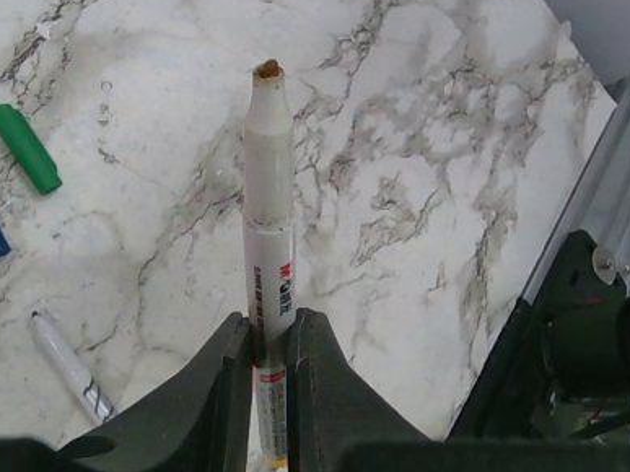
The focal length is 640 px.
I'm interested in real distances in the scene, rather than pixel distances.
The estimated distance from the point at column 236, row 144 to the point at column 207, row 428 is 27.2 cm.
The estimated distance from the point at column 510, row 272 to the point at column 62, row 321 is 29.9 cm.
The estimated distance from the point at column 513, row 373 to the point at column 113, row 13 is 31.8 cm.
From the lens, the point at column 513, row 373 is about 41.1 cm away.
